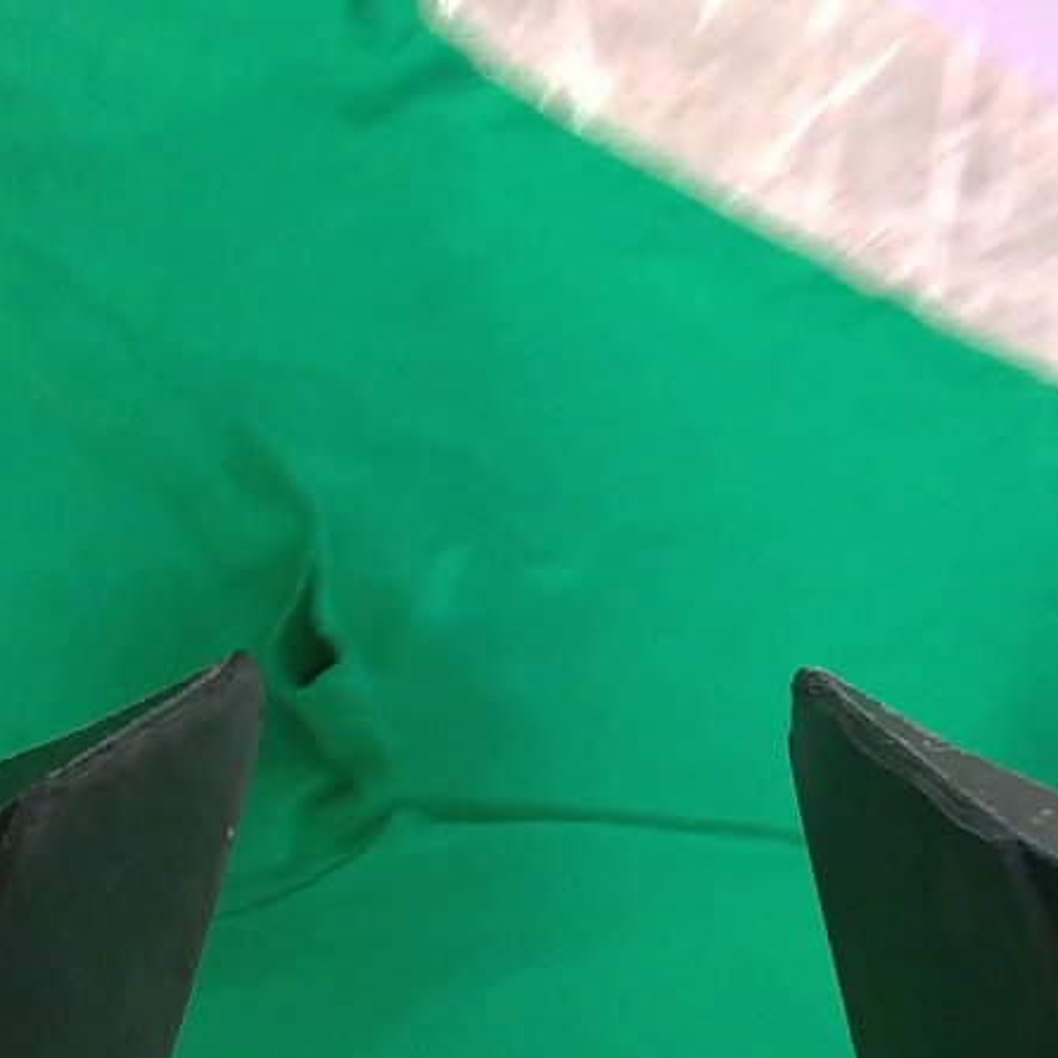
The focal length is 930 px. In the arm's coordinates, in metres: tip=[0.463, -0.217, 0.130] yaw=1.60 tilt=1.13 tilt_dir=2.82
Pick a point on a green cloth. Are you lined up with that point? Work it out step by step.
Green cloth: at (226, 326)
Going straight down, the gripper lands at: (287, 689)
Error right in the picture ≈ -0.022 m
Error up in the picture ≈ 0.091 m
Picture right, in the arm's axes = (cos(yaw), sin(yaw)) = (cos(1.60), sin(1.60)) = (-0.029, 1.000)
Picture up, in the arm's axes = (-sin(yaw), cos(yaw)) = (-1.000, -0.029)
Move = error right × picture right + error up × picture up = -0.022 × (-0.029, 1.000) + 0.091 × (-1.000, -0.029) = (-0.090, -0.025) m
Target = tip + move = (0.463, -0.217) + (-0.090, -0.025) = (0.373, -0.242) m
Distance to move = √((-0.090)² + (-0.025)²) = 0.093 m
Lined up (within 0.02 m)? 0.093 ≥ 0.02, so no
